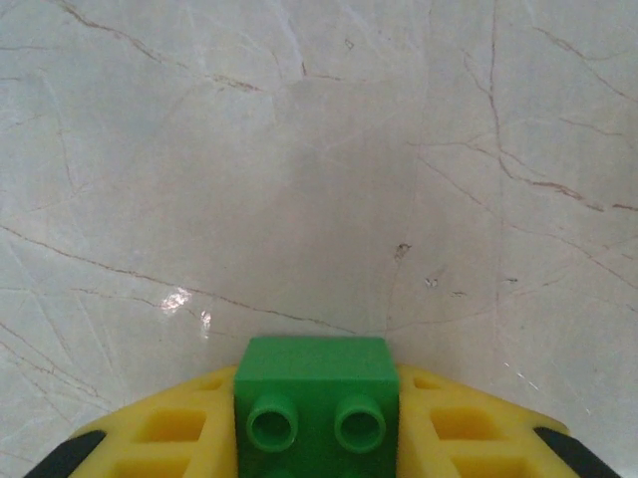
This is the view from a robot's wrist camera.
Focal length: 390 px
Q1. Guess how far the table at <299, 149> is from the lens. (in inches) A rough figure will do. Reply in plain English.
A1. From the lens, the table at <299, 149> is about 3 inches away.

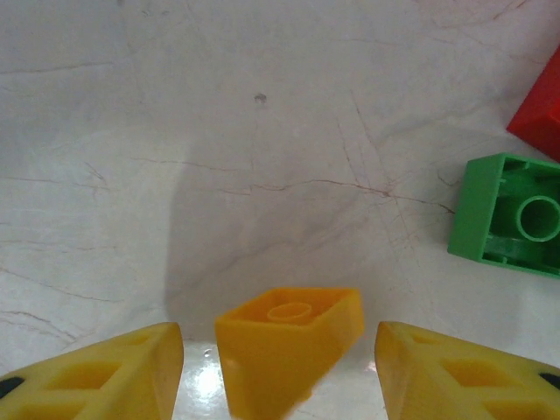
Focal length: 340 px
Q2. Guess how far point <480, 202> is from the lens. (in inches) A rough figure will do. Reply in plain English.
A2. From the lens, point <480, 202> is about 4 inches away.

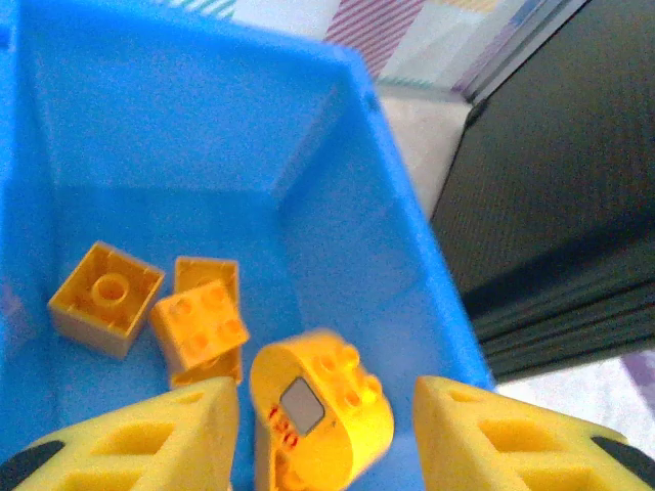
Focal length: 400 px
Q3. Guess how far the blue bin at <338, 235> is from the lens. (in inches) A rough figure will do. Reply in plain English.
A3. From the lens, the blue bin at <338, 235> is about 8 inches away.

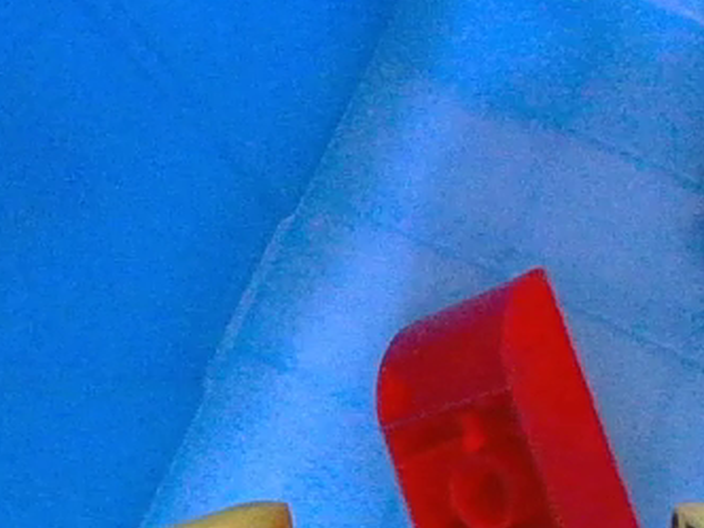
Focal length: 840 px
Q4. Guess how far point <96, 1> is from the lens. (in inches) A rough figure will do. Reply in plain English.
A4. From the lens, point <96, 1> is about 3 inches away.

